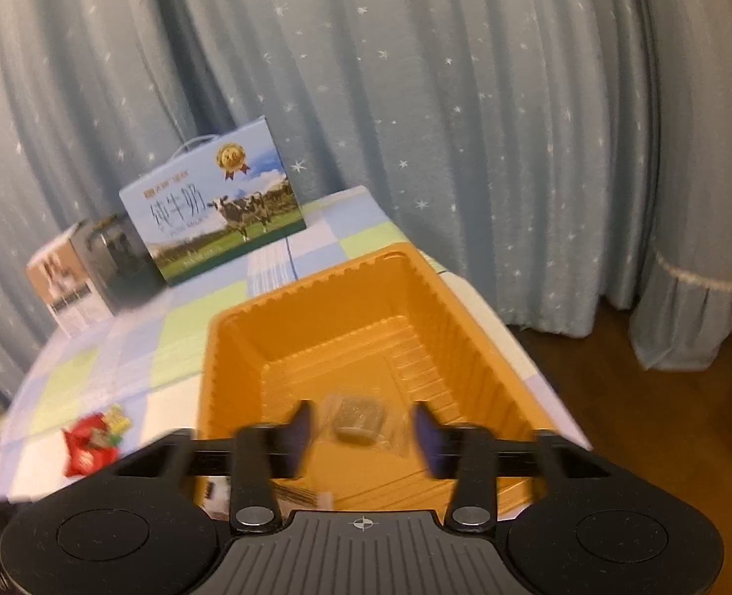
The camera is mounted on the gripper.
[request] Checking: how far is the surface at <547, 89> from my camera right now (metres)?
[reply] around 0.767 metres
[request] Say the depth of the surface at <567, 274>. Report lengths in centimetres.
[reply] around 106.7 centimetres
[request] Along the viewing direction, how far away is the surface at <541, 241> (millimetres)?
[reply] around 1051 millimetres
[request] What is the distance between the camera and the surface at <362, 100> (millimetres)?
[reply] around 720 millimetres
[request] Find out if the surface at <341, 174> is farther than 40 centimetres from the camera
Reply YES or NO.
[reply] YES
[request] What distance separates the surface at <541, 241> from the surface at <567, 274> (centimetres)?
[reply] around 14.0 centimetres
